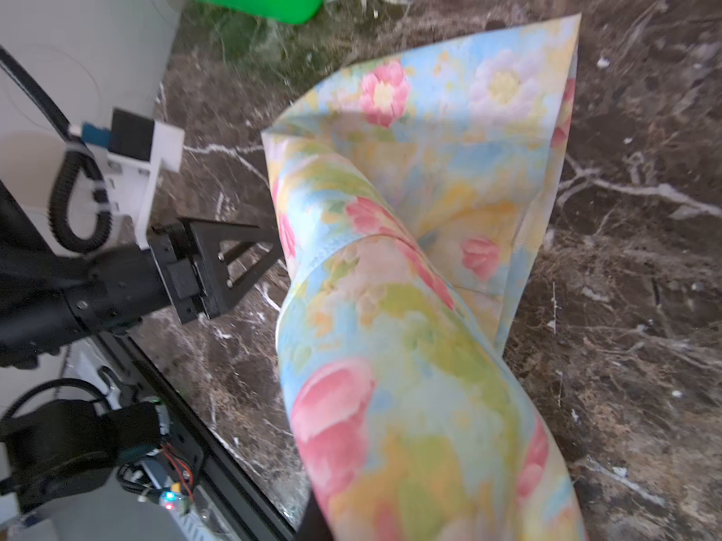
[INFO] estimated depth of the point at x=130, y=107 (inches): 20.0
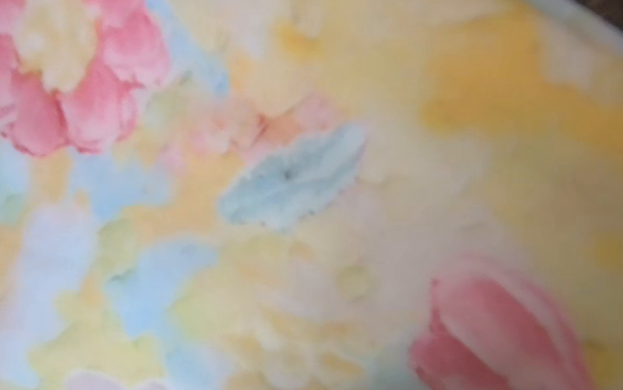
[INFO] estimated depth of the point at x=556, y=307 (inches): 3.0
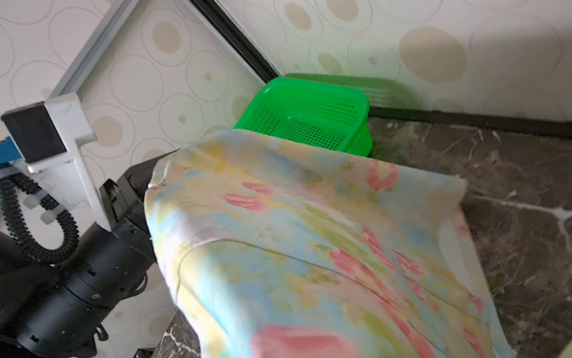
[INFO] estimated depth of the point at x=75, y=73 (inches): 23.9
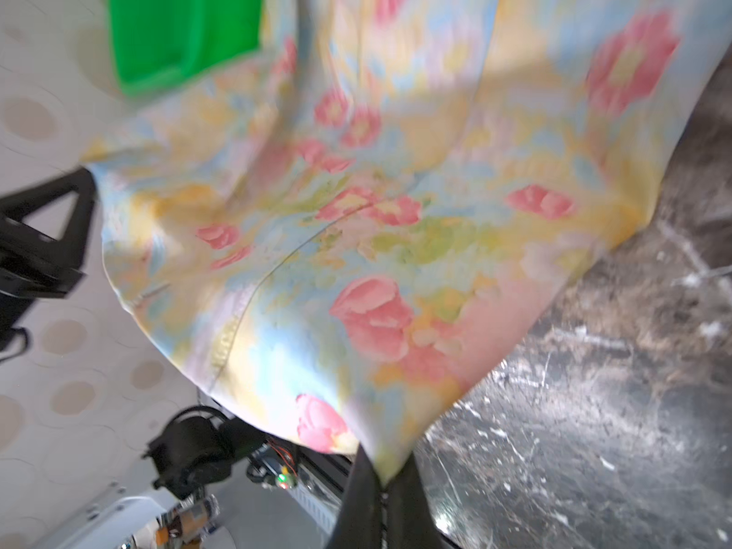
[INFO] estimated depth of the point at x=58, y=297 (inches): 11.1
